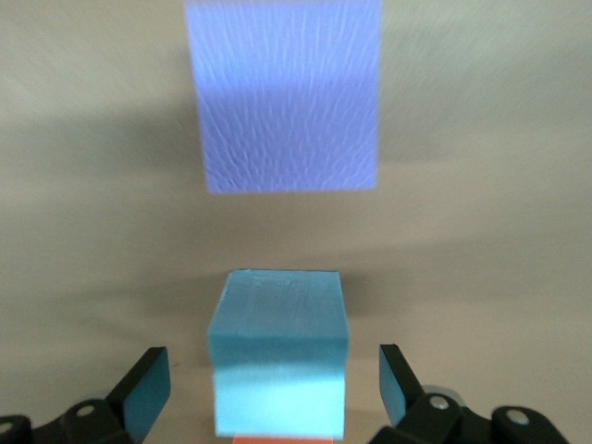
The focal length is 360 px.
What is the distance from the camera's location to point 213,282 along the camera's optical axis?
21.0 centimetres

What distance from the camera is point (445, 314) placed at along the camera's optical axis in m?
0.214

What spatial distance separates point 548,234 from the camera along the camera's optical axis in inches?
7.61

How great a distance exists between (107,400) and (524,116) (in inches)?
8.29

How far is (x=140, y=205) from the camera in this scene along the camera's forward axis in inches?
7.63

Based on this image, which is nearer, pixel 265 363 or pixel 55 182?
pixel 265 363

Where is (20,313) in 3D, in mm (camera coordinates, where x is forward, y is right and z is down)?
(222, -174, 56)

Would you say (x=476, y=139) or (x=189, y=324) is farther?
(x=189, y=324)

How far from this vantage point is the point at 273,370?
0.481 ft

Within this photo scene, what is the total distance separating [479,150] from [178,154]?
0.152 meters

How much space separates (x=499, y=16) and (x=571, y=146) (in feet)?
0.241

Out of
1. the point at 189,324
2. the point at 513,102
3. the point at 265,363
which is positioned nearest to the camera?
the point at 265,363

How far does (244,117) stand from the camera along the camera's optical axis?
0.373ft

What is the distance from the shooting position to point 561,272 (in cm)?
20.2

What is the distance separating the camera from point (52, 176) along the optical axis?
0.189 metres

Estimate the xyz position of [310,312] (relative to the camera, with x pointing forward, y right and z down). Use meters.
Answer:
(0.163, 0.005, 0.040)

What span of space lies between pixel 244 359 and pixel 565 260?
18.3 centimetres

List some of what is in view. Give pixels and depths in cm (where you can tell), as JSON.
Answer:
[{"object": "blue block", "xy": [278, 361], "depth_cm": 14.5}, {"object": "purple block", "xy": [284, 92], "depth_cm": 11.0}, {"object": "orange block", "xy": [282, 440]}]
